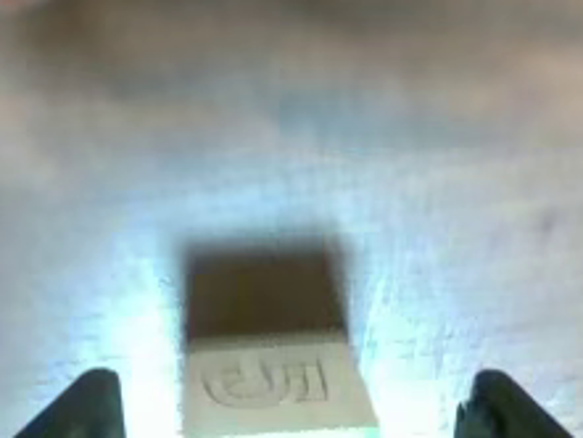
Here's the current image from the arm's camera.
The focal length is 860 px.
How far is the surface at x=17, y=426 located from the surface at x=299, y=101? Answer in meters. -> approximately 0.077 meters
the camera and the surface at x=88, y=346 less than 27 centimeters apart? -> yes
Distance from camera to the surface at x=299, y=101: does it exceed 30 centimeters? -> no
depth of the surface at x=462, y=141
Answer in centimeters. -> approximately 15.0 centimeters
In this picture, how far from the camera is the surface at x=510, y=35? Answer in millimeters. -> approximately 145 millimeters
